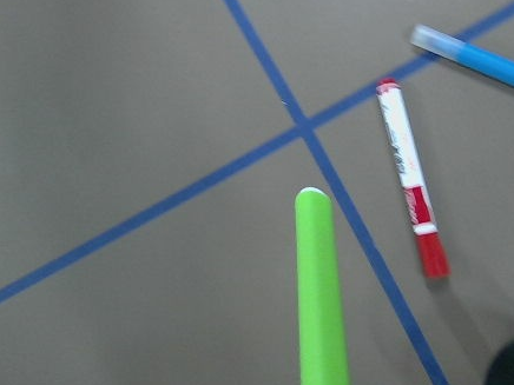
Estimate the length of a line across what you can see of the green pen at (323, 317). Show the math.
Real size: about 1.2 cm
Edges: (299, 320), (342, 316)
Apparent size = sqrt((342 - 299)^2 + (320 - 316)^2) = 43 px
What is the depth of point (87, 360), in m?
0.427
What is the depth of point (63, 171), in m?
0.457
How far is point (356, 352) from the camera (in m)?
0.387
